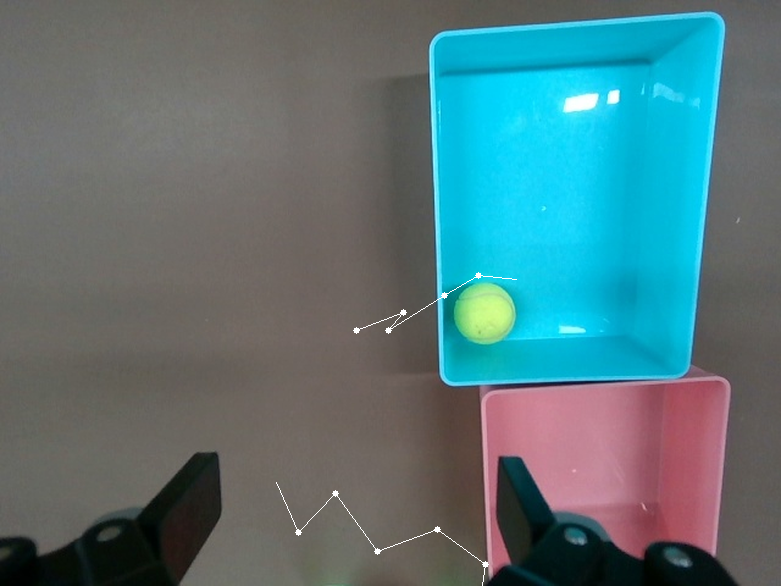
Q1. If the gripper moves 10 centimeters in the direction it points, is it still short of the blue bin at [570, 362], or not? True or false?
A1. True.

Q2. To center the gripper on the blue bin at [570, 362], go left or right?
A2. Right.

